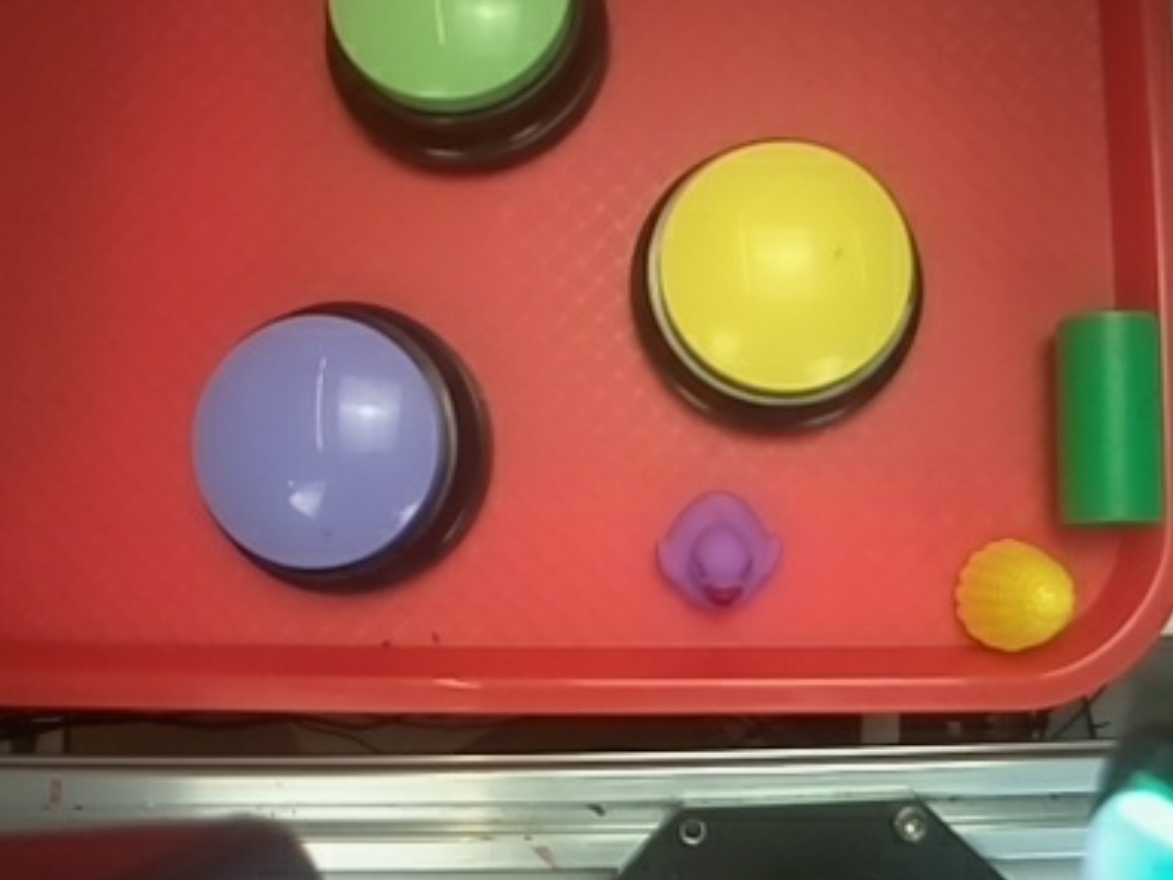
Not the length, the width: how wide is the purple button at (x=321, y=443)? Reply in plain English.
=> About 7.2 cm across.
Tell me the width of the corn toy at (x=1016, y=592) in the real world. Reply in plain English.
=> Just about 3.6 cm.
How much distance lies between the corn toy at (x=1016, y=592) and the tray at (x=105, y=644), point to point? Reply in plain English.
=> 27.7 cm
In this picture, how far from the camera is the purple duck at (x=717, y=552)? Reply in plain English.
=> About 28.5 cm.
